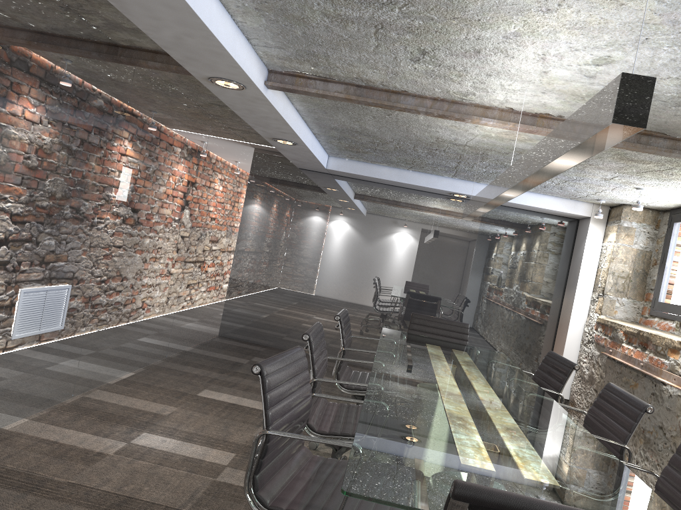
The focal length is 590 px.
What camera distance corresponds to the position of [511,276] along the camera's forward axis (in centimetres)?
628

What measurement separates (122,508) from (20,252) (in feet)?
4.38

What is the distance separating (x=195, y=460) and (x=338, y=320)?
113 centimetres

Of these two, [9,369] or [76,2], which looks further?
[9,369]

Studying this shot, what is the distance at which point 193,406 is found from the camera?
13.1ft

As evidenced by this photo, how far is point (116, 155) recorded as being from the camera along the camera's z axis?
364cm

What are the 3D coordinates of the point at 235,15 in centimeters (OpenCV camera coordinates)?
(-46, -105, 257)

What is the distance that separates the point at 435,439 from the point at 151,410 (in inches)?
95.6

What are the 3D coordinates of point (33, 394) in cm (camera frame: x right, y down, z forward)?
(-169, 77, 325)

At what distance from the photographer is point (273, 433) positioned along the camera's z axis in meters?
1.79

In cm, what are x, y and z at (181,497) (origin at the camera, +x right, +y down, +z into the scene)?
(-71, 110, 266)

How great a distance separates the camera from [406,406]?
7.24 ft

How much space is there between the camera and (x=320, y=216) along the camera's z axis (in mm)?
6517

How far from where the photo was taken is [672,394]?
152 inches

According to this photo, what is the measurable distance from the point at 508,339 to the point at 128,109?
14.6ft

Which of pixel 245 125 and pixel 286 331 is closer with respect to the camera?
pixel 245 125

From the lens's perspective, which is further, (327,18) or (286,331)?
(286,331)

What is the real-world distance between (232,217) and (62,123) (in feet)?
10.7

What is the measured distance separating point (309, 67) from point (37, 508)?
238cm

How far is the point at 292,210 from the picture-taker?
21.5 feet

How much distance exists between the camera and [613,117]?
128cm

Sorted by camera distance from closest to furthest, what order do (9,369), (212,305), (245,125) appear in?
(9,369) → (245,125) → (212,305)

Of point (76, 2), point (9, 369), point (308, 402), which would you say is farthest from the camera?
point (9, 369)
